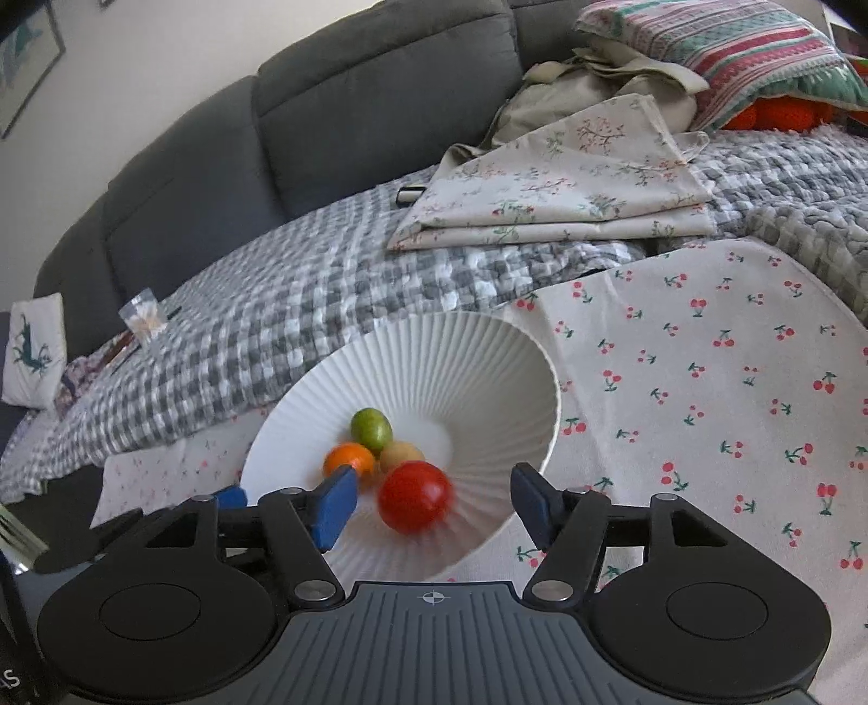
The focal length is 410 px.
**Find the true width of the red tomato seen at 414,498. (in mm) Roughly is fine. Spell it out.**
forty millimetres

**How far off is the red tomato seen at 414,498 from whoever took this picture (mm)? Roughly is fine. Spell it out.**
one hundred ninety-eight millimetres

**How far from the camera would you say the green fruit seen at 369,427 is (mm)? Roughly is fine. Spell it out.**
two hundred sixty-four millimetres

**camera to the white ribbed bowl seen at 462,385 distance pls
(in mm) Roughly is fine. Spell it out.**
two hundred seventy-three millimetres

